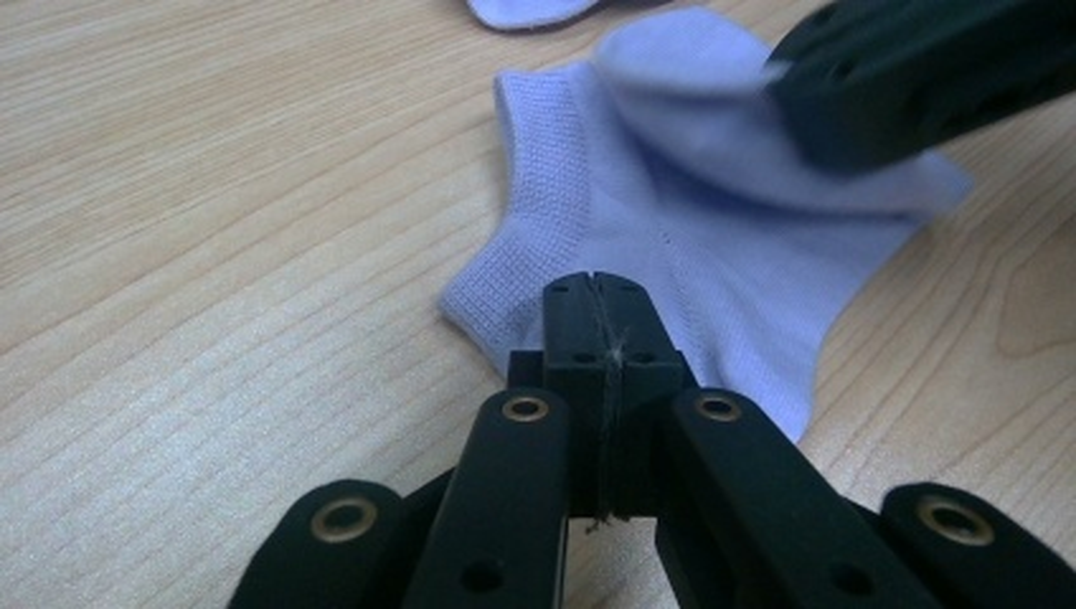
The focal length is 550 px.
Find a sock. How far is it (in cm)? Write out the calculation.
Position in the image: (671, 196)
Endpoints: (500, 120), (826, 331)
Apparent span = sqrt((826 - 500)^2 + (331 - 120)^2) = 388 px
Actual span ≈ 8.0 cm
Depth = focal length * actual span / apparent span = 550 * 8.0 / 388 = 11.3 cm
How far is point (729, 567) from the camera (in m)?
0.06
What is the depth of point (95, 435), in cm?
9.9
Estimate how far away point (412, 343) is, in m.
0.11
